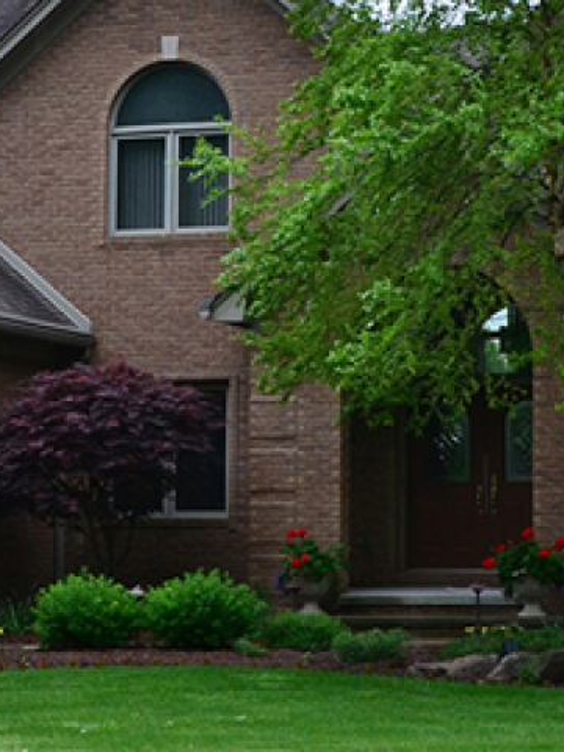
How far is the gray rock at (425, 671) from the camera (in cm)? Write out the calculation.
Endpoints: (408, 670), (447, 670)
True size ≈ 31.4 cm
Size in the image = 447 - 408 = 39 px
Focal length ≈ 1930 px
Depth = focal length · true size / size in the image = 1930 · 31.4 / 39 = 1553.9 cm
